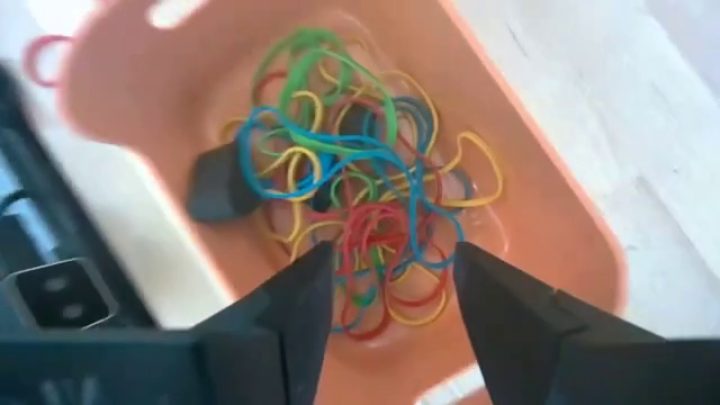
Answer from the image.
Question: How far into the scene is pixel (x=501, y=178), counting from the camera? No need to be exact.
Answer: about 162 millimetres

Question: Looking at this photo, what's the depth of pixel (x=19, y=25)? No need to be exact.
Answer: about 232 millimetres

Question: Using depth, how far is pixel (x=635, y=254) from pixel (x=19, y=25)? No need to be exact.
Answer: about 389 millimetres

